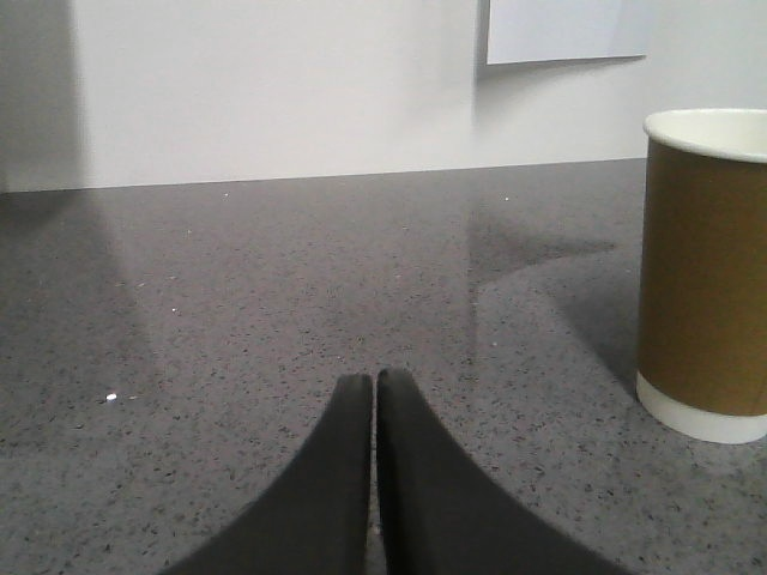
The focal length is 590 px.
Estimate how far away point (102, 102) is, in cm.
61.6
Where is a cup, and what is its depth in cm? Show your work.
Pixel: (706, 276)
Edges: (701, 109), (701, 439)
Apparent size = 439 - 109 = 330 px
Real size ≈ 14.3 cm
Distance = focal length * real size / apparent size = 590 * 14.3 / 330 = 25.6 cm
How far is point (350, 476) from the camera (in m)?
0.080
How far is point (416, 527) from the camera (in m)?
0.068
